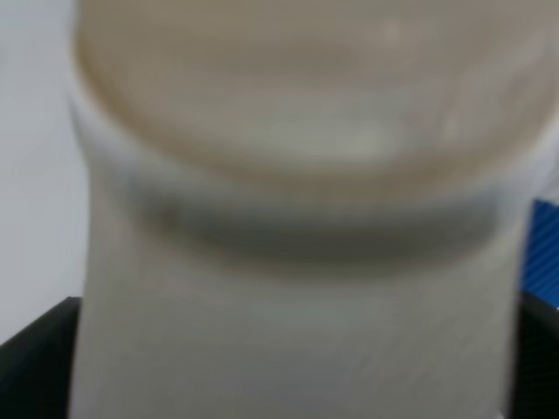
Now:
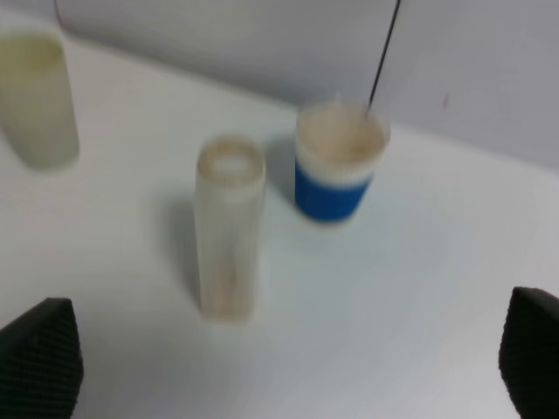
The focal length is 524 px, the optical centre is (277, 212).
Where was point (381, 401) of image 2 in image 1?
out of view
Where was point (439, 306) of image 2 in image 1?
out of view
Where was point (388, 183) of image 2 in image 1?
out of view
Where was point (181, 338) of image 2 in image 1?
out of view
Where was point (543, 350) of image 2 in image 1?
on the gripper
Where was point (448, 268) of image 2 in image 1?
out of view
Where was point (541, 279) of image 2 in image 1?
out of view
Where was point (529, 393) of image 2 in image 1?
on the gripper
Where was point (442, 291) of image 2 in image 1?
out of view
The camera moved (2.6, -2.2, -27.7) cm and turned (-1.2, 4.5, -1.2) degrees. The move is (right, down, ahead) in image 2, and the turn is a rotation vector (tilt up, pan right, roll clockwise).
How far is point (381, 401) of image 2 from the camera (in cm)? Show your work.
In image 1: out of view, so can't triangulate
Estimated depth ~ 38.8 cm
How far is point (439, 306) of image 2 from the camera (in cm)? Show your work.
In image 1: out of view, so can't triangulate
Estimated depth ~ 45.6 cm
